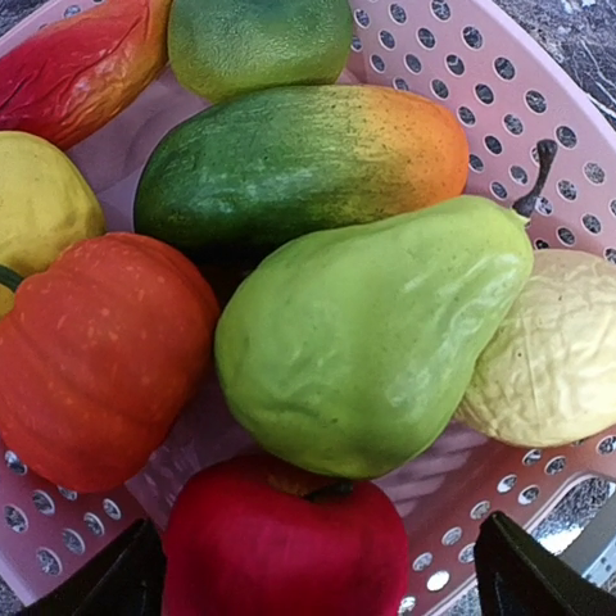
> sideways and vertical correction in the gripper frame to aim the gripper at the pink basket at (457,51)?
right by 4.7 cm; up by 11.6 cm
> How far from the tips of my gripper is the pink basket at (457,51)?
15.4 cm
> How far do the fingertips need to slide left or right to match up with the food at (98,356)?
left by 5.2 cm
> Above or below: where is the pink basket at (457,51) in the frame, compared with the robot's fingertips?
above
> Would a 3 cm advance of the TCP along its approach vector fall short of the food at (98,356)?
no
